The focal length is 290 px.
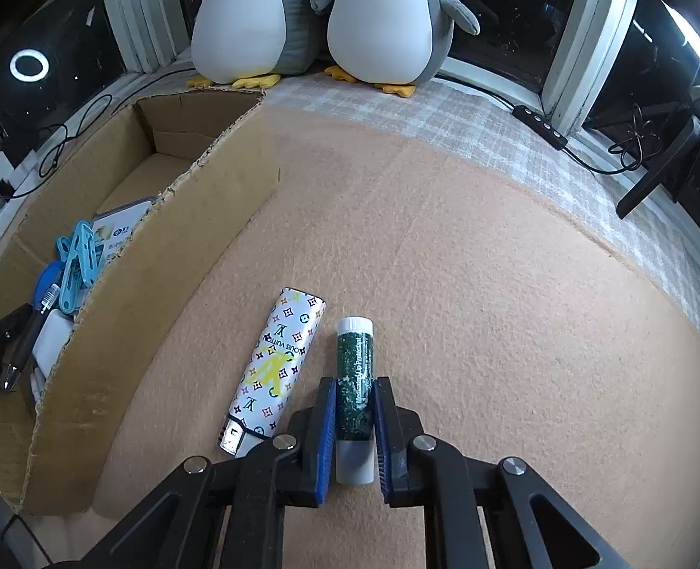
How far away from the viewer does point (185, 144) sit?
0.185 meters

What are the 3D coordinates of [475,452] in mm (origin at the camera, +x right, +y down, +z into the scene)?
(58, 76, 109)

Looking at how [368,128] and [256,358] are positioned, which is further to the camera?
[368,128]

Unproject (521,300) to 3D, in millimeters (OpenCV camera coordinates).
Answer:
(97, 7, 145)

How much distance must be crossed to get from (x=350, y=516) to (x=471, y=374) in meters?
0.087

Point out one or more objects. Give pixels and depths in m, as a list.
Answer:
- patterned lighter [276, 366]: 0.119 m
- desk [471, 290]: 0.148 m
- green lip balm tube [354, 385]: 0.113 m

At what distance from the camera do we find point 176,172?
0.189 m

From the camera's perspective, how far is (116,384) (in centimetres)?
9.9

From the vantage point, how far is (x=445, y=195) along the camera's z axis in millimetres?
180

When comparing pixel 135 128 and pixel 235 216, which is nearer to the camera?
pixel 235 216

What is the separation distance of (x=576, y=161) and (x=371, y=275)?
0.275 m

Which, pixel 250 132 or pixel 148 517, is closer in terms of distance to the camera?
pixel 148 517

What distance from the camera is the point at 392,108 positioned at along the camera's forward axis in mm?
239

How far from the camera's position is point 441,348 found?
133 millimetres

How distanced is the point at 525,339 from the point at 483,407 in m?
0.045

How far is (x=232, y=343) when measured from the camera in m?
0.134

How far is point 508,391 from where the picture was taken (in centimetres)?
12.2

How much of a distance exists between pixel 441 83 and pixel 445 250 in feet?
0.850
